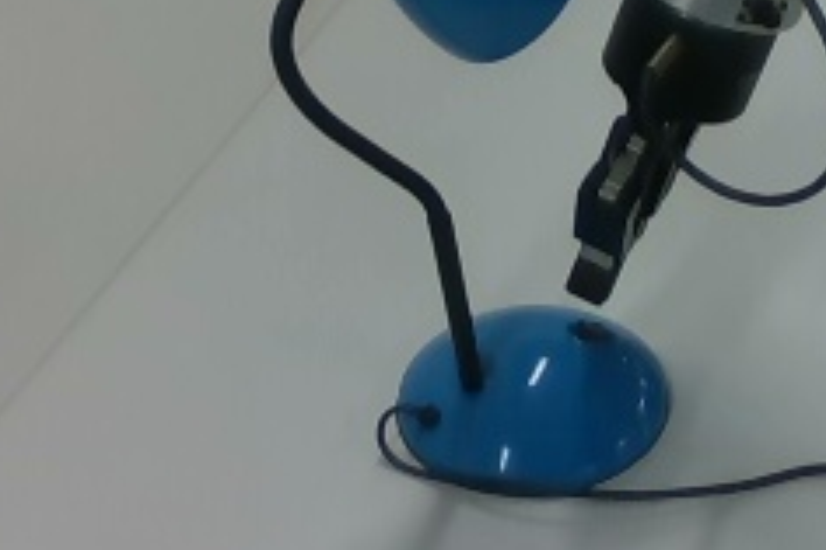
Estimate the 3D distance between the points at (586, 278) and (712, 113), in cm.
12.2
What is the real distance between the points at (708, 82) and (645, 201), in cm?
8.0
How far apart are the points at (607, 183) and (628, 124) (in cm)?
2.9
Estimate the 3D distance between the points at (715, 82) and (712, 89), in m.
0.004
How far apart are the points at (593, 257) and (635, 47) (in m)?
0.128
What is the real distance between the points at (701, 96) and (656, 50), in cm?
3.0
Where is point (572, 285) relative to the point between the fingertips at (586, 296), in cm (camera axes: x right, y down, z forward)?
-0.8, -0.6, -1.6
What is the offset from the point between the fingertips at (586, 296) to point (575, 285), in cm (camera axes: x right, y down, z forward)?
-0.6, -0.6, -1.6
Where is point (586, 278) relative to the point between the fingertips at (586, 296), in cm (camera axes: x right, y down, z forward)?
-0.1, -0.9, -2.0
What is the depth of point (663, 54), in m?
0.974
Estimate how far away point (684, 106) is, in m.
0.983
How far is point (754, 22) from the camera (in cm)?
95.5
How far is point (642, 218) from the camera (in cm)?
103.6
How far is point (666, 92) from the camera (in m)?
0.980
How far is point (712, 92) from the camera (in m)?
0.981
